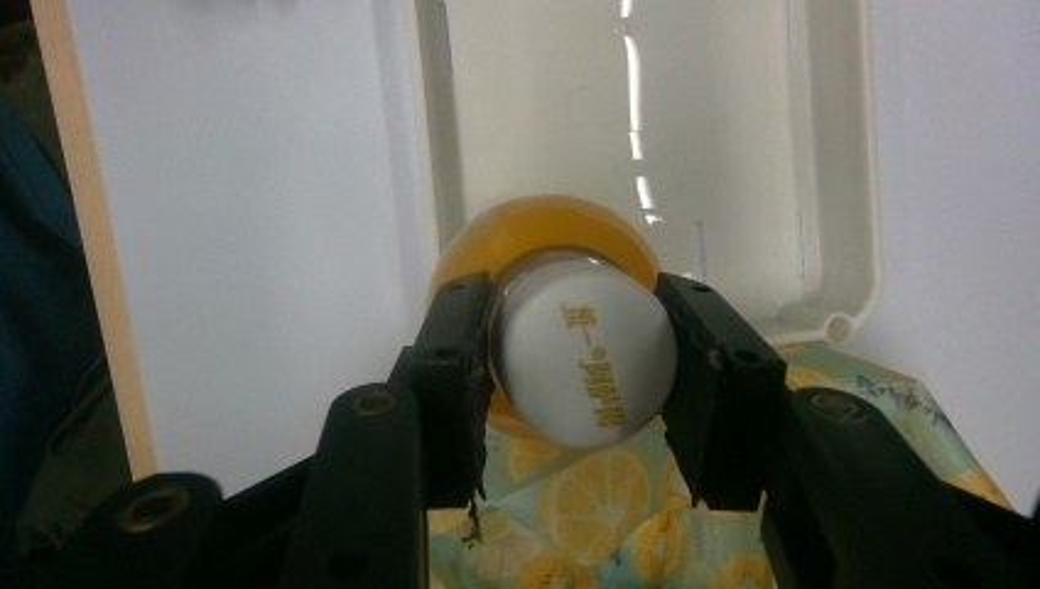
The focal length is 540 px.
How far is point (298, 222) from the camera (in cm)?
25.3
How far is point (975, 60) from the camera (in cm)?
28.5
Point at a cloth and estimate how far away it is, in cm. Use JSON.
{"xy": [589, 521], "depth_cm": 18.8}
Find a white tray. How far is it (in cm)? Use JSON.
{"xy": [724, 82], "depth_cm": 26.8}
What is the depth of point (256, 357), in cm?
25.6
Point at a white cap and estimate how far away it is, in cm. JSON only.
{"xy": [582, 325], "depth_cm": 8.8}
